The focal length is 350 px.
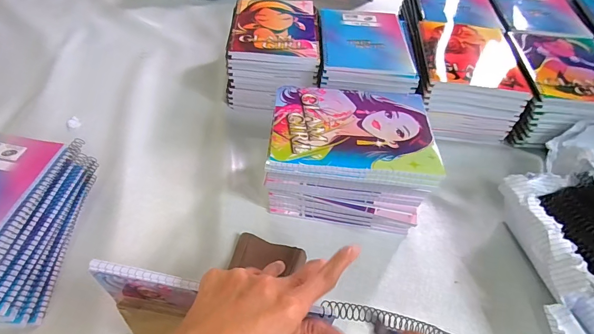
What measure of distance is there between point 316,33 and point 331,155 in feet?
1.069

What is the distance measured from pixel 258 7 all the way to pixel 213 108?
8.66 inches

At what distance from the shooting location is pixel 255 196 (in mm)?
527

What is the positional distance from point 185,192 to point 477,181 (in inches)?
17.93

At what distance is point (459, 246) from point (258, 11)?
53.0 cm

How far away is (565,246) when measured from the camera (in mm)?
420

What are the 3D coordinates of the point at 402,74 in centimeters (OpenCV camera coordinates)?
(16.9, -15.0, 60.1)

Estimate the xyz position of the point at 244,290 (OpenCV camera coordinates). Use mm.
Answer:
(-37, 85, 237)

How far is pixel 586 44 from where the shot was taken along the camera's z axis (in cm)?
70.7

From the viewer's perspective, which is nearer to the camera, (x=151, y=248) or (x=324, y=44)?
(x=151, y=248)

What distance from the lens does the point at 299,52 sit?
0.595 metres

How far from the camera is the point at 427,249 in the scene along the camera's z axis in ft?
1.649

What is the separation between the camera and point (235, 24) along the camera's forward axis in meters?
0.646

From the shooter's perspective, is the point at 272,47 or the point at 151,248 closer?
the point at 151,248

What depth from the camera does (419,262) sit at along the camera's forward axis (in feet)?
1.607

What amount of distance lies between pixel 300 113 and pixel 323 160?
8.5 cm

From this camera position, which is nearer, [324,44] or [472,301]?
[472,301]

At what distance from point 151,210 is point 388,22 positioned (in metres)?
0.552

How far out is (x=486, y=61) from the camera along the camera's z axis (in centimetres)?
63.0

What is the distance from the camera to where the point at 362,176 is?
41.1cm

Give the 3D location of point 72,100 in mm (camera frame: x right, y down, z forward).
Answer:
(-412, -122, 622)

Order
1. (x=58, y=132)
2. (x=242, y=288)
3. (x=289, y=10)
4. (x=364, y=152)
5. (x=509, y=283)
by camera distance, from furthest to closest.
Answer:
(x=289, y=10) → (x=58, y=132) → (x=509, y=283) → (x=364, y=152) → (x=242, y=288)

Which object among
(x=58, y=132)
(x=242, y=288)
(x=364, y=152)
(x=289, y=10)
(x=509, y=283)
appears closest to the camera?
(x=242, y=288)
